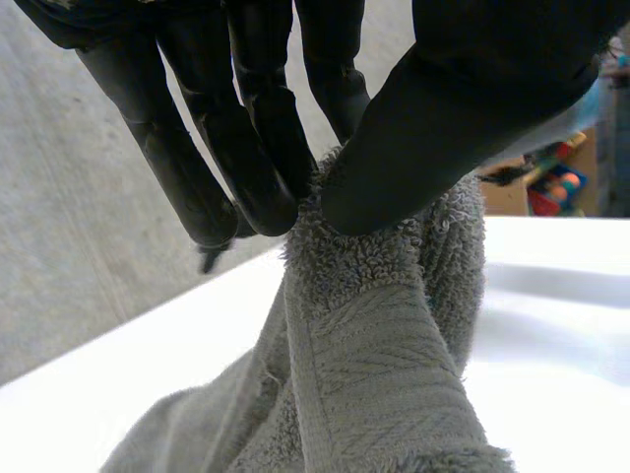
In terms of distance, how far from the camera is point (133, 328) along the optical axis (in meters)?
0.738

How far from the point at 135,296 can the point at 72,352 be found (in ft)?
0.479

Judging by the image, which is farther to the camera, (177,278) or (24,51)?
(177,278)

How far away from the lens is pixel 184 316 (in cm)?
72.9

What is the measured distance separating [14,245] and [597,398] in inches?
33.11

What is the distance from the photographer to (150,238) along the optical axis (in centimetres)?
79.7

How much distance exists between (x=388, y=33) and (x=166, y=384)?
1109mm

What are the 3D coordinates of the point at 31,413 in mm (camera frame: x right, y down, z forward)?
(-405, 247, 545)

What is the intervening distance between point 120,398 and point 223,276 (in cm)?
39.2

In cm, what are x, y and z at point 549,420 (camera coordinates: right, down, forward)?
(21.1, 16.3, 34.5)

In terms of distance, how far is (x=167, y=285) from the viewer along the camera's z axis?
82.8cm

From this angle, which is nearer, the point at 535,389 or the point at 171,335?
the point at 535,389

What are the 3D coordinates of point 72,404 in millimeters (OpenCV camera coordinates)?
(-341, 231, 536)

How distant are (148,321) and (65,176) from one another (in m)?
0.306

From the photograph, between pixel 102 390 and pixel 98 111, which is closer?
pixel 102 390

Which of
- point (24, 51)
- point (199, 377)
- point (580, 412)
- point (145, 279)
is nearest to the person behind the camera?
point (580, 412)

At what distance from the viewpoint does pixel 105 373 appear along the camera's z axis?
59.8 centimetres

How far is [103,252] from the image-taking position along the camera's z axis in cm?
74.2

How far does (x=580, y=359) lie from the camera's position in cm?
41.5

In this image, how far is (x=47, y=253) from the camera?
68.3 centimetres

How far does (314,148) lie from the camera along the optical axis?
106.9cm

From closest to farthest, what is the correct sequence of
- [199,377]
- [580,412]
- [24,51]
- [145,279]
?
[580,412] < [199,377] < [24,51] < [145,279]

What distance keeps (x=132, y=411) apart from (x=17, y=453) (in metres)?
0.137
